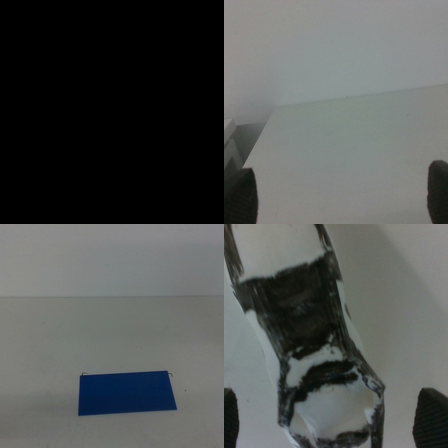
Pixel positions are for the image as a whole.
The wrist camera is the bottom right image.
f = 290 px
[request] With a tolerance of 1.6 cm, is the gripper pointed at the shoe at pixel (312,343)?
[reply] No
